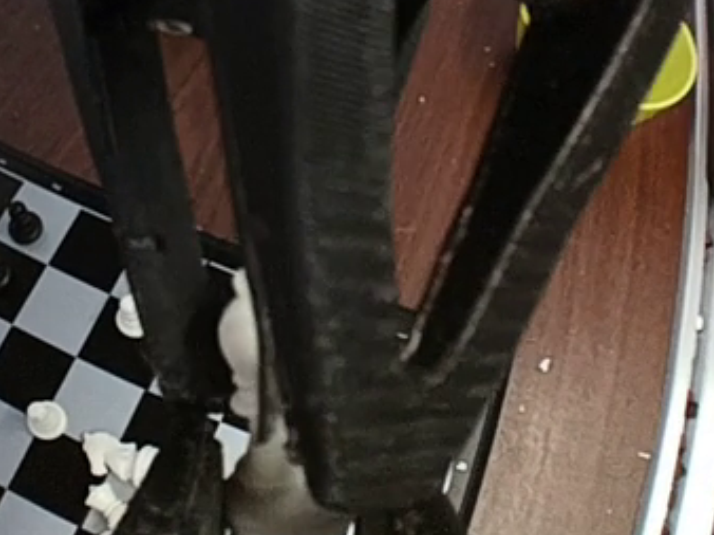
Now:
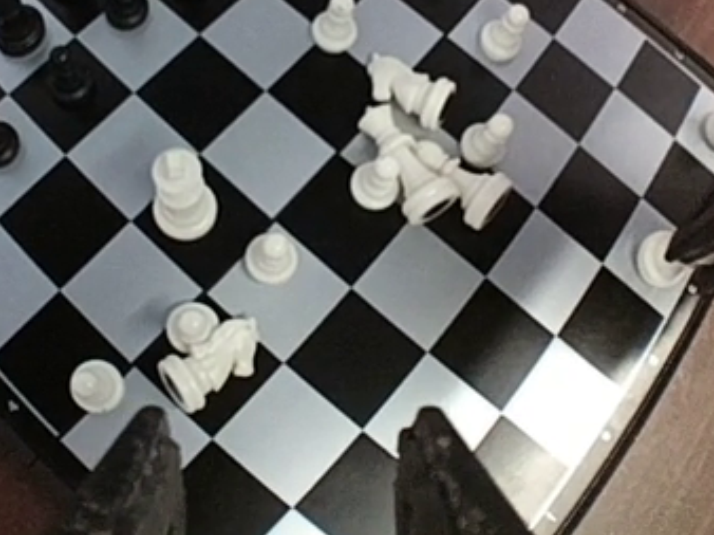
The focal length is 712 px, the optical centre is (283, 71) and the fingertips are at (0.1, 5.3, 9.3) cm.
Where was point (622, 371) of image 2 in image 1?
out of view
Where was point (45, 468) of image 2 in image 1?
out of view
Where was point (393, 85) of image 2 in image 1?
[107, 460]
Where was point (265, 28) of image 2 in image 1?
out of view
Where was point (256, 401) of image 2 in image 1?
out of view
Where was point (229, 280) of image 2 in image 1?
out of view
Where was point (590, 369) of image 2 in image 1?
out of view
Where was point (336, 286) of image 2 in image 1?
out of view
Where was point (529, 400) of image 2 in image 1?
out of view
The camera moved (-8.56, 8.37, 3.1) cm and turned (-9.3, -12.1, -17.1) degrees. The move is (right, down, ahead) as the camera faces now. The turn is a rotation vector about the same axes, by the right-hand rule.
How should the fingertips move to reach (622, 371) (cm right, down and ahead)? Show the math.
Same point in image 1: out of view, so can't triangulate
Depth by eye ≈ 20.5 cm
Right of the camera ≈ 11.3 cm
Down from the camera ≈ 10.0 cm
Offset = (right, down, depth) − fingertips = (11.3, 10.0, 20.5) − (0.1, 5.3, 9.3) = (11.2, 4.7, 11.2) cm
Would the fingertips close on that exact spot? no
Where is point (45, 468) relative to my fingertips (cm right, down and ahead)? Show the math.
Same point in image 1: out of view, so can't triangulate
Depth by eye ≈ 18.0 cm
Right of the camera ≈ -7.0 cm
Down from the camera ≈ 11.7 cm
Offset = (right, down, depth) − fingertips = (-7.0, 11.7, 18.0) − (0.1, 5.3, 9.3) = (-7.1, 6.4, 8.7) cm
Would the fingertips close on that exact spot? no
